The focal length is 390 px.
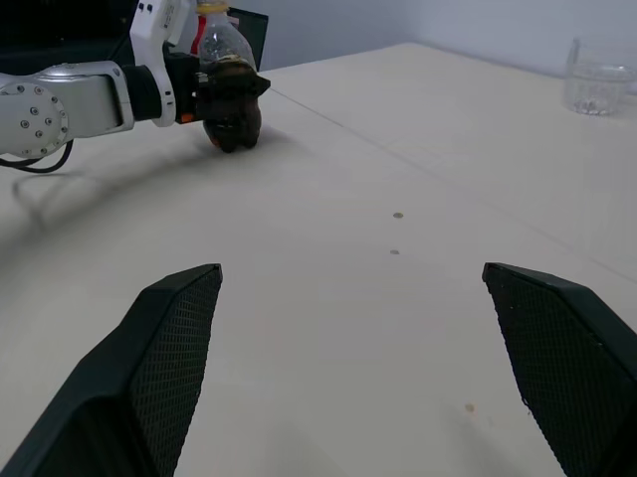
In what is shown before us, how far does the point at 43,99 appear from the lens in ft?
0.907

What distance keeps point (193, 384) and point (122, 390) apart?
0.026 meters

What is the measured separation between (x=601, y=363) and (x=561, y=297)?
14 millimetres

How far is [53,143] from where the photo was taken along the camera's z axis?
0.289m

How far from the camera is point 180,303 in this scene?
7.5cm

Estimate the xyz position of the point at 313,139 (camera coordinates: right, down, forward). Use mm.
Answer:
(-1, -117, 448)

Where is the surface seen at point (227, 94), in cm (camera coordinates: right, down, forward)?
(-8.2, -14.1, 37.1)

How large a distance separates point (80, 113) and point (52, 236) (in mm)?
101

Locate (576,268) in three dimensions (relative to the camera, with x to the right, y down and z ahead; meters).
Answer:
(0.182, 0.018, 0.268)

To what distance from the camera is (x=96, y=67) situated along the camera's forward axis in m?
0.311

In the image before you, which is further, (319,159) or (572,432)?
(319,159)

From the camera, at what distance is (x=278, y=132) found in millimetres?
466

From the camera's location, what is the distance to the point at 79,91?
297 mm

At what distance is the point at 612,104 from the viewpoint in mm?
477

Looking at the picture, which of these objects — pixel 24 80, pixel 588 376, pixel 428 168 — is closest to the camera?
pixel 588 376

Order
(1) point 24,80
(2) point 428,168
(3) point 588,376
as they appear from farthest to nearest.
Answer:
1. (2) point 428,168
2. (1) point 24,80
3. (3) point 588,376

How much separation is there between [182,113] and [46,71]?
107 millimetres

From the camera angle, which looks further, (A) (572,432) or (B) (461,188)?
(B) (461,188)

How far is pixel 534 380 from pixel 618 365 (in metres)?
0.021

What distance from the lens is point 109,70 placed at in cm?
31.4

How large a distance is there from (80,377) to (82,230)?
12.14 inches

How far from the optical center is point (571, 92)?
19.76 inches
